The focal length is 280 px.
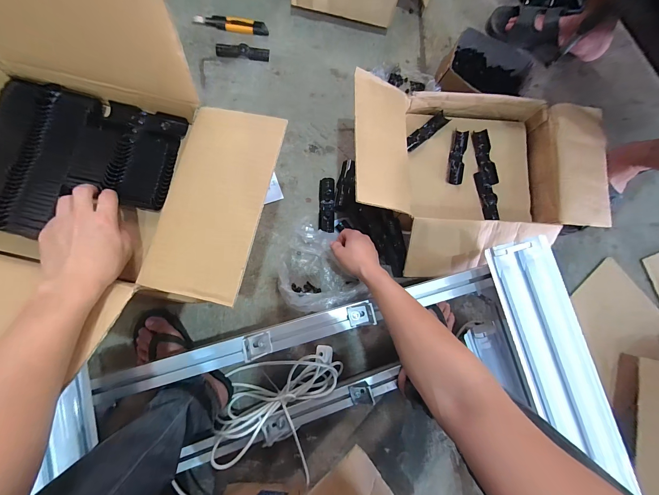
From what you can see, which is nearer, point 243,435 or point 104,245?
point 104,245

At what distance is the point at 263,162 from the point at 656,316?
38.98 inches

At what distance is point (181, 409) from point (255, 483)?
0.939 feet

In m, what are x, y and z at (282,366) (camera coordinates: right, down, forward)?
(-0.105, 0.264, 0.628)

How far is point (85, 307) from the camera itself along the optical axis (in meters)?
0.309

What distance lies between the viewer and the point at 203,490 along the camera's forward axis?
1.871ft

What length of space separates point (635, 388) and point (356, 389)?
642 mm

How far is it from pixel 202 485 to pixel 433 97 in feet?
3.120

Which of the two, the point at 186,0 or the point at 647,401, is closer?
the point at 647,401

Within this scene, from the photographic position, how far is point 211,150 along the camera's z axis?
1.290 feet

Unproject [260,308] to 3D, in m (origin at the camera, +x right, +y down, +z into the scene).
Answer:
(-0.156, 0.138, 0.639)

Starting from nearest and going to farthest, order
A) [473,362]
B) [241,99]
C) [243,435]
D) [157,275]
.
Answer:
[473,362]
[157,275]
[243,435]
[241,99]

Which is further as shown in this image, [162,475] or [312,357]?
[312,357]

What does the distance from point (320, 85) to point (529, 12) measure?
2.029ft

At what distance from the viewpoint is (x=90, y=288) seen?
12.59 inches

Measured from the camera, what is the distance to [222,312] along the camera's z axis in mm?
630

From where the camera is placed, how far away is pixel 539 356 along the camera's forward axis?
18.88 inches

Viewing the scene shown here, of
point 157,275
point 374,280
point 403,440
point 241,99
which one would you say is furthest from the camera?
point 241,99

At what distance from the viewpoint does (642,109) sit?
0.851 metres

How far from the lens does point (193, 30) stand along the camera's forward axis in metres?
0.749

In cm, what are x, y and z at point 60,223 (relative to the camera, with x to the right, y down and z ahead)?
(-32.0, -2.8, 33.7)

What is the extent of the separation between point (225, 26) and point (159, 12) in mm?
499

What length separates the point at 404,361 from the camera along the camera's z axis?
0.379 metres
